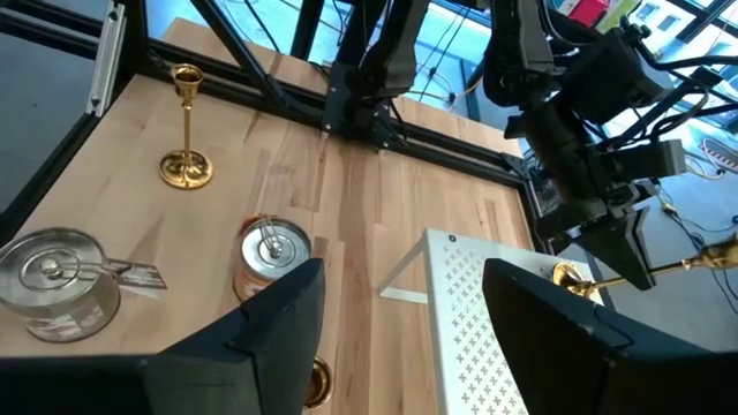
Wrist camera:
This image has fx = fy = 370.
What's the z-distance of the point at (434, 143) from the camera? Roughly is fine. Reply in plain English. Somewhere near 0.76 m.
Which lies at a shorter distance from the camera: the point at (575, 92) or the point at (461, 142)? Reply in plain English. The point at (575, 92), it seems.
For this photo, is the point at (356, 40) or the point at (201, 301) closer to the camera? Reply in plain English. The point at (201, 301) is closer to the camera.
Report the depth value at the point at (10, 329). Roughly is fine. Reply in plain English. Around 0.35 m.
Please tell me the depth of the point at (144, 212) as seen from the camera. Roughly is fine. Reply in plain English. Approximately 0.46 m.
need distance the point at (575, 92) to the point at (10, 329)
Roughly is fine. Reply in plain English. 0.58 m or so.
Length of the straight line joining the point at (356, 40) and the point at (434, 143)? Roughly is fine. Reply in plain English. Somewhere around 0.26 m.
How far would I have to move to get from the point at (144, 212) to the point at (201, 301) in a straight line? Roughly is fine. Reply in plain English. Around 0.14 m, point to point.
